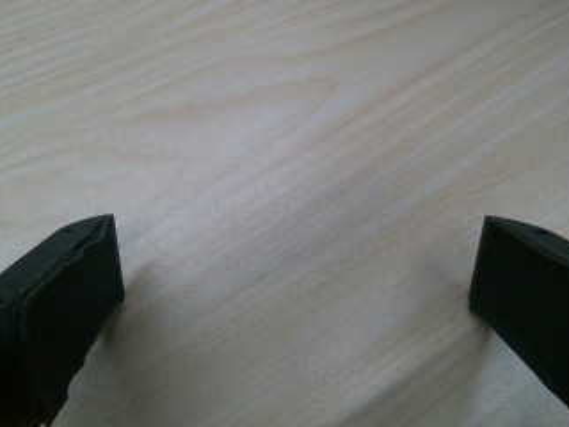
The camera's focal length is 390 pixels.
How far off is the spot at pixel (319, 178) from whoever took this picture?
115 millimeters
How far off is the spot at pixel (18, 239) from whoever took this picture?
103 millimeters
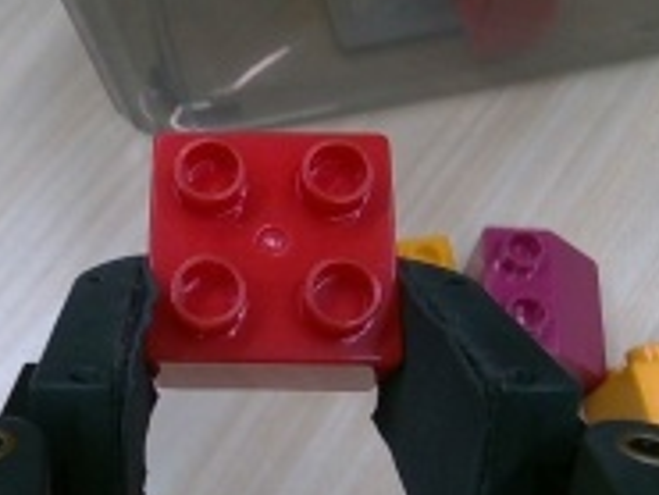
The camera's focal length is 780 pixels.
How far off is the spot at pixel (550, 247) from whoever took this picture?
194 millimeters
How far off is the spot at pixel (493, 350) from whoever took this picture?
83 millimeters
